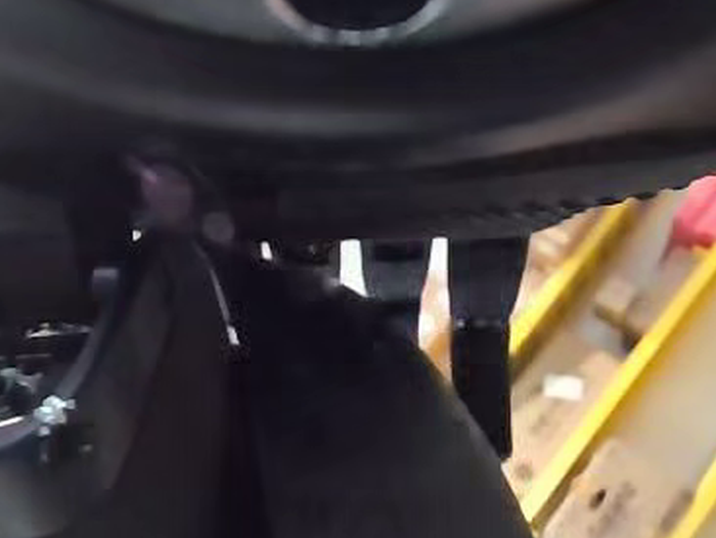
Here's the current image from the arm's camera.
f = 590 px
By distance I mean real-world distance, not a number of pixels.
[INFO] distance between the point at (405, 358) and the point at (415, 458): 0.6 in.
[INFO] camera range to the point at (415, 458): 2.8 in.
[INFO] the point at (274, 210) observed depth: 2.6 in.
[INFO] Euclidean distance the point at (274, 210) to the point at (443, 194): 0.7 in.
